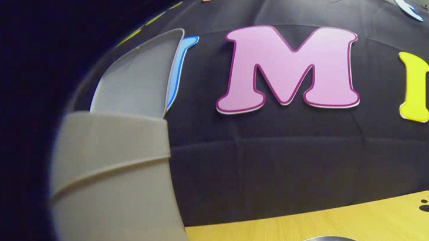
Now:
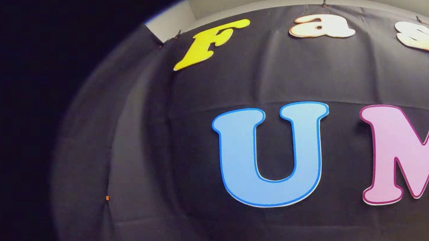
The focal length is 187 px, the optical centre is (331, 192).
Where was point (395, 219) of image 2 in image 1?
[261, 133]
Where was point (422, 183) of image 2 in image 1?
[292, 88]
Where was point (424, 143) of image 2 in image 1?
[295, 51]
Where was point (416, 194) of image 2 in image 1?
[284, 100]
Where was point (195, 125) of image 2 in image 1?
out of view
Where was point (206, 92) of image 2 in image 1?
out of view
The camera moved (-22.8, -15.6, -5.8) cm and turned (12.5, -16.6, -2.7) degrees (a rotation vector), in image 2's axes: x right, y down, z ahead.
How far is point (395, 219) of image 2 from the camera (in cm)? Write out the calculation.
Same point in image 1: (261, 133)
Lens distortion: too large to triangulate
Estimated depth: about 52.1 cm
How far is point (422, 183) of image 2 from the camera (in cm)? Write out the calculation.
Same point in image 1: (292, 88)
Lens distortion: too large to triangulate
Estimated depth: about 49.7 cm
